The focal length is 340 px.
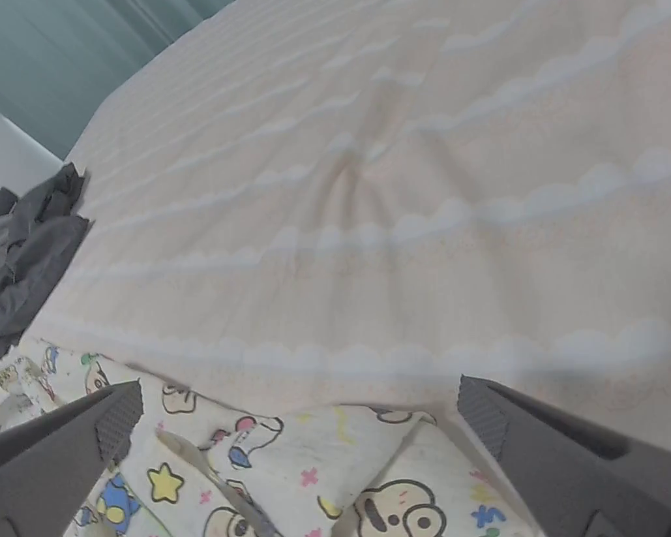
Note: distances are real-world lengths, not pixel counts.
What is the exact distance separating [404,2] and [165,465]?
1.569ft

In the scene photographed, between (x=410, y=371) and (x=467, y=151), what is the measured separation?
129 mm

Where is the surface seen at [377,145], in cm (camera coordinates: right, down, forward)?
(3.2, -8.8, 23.6)

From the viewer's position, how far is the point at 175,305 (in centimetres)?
27.8

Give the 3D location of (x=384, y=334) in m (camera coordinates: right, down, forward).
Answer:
(0.026, 0.035, 0.182)

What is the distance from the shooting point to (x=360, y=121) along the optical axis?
25.6 cm

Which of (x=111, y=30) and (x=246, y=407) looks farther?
(x=111, y=30)

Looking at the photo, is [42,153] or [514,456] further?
[42,153]

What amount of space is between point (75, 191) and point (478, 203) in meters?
0.822

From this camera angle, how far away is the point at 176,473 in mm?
167

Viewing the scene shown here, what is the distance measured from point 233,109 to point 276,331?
33.7cm

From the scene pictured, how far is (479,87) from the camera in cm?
20.1

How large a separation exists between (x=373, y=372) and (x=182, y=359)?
0.506ft

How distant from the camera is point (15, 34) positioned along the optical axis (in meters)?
1.079

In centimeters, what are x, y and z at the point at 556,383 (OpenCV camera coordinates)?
(9.2, 5.0, 12.9)

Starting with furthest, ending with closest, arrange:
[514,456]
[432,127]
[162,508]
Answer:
1. [432,127]
2. [162,508]
3. [514,456]

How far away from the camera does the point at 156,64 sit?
0.963 m

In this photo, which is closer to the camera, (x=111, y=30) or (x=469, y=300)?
(x=469, y=300)

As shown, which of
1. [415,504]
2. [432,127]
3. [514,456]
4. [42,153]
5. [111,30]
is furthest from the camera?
[42,153]

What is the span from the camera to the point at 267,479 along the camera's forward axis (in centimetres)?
14.8

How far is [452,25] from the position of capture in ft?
0.777

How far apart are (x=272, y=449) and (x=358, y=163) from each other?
0.623 feet

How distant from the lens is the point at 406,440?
0.143 metres
